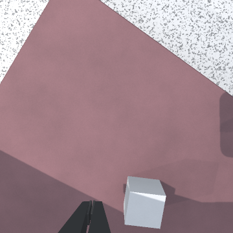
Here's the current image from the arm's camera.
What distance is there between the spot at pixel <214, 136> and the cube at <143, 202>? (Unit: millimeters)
Roughly 85 mm.
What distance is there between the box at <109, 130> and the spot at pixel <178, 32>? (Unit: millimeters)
Roughly 119 mm.
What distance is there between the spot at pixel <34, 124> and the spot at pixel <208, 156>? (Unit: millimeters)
Roughly 158 mm.
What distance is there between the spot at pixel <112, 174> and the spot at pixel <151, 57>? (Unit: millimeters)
Roughly 108 mm.
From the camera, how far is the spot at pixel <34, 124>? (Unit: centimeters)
Maybe 20.6 cm.
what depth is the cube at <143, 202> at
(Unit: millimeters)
188 mm, roughly.
